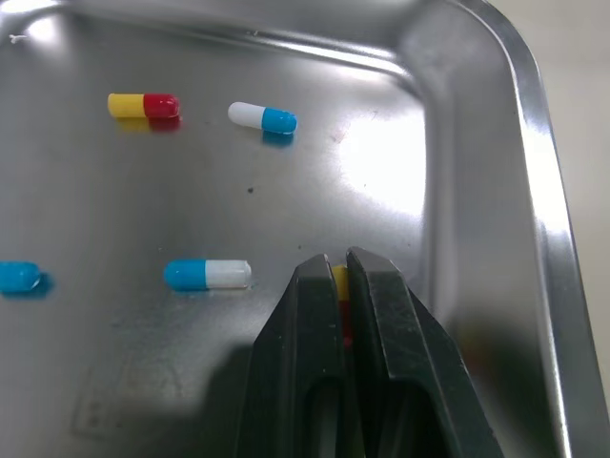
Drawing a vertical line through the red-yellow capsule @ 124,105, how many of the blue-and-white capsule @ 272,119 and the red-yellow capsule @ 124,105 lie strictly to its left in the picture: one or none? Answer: None
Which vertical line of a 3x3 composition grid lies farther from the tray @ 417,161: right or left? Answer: Left
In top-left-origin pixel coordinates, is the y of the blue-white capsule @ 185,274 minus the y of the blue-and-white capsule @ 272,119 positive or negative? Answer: Positive
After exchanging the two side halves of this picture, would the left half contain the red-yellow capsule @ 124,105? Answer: No
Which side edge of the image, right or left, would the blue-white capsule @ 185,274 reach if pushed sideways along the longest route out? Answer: Right
